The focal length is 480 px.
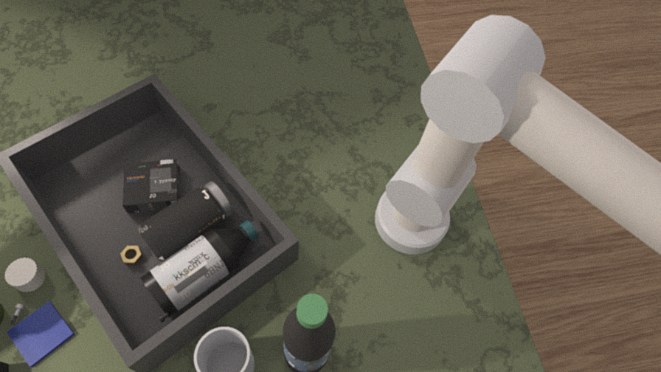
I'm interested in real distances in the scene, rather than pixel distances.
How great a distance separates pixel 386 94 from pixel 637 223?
0.531 m

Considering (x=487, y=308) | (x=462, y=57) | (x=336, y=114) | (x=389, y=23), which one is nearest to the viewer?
(x=462, y=57)

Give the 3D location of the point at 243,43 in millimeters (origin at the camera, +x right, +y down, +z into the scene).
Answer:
(-171, -280, 940)

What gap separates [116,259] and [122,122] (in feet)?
0.775

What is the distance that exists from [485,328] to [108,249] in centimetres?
56.7

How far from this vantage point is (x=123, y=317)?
2.193 ft

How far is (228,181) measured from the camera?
74.6cm

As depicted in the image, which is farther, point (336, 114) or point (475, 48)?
point (336, 114)

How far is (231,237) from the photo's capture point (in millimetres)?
675

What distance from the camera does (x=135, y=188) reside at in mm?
736

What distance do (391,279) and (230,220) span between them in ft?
0.868

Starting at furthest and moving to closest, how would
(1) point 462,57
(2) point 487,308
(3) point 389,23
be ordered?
(3) point 389,23 → (2) point 487,308 → (1) point 462,57

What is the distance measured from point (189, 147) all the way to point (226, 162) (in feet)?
0.419

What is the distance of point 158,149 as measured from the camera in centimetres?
80.5

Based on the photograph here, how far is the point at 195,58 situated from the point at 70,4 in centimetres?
29.1

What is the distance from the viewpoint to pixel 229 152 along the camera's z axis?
0.815 meters

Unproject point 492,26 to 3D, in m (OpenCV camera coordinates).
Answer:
(0.156, -0.154, 0.463)

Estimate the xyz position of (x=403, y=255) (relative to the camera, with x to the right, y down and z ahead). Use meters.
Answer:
(0.113, 0.108, 0.746)

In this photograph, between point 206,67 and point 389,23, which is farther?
point 389,23

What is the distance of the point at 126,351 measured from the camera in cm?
57.9

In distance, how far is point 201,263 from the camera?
647 mm

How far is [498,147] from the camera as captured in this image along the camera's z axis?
6.240 feet
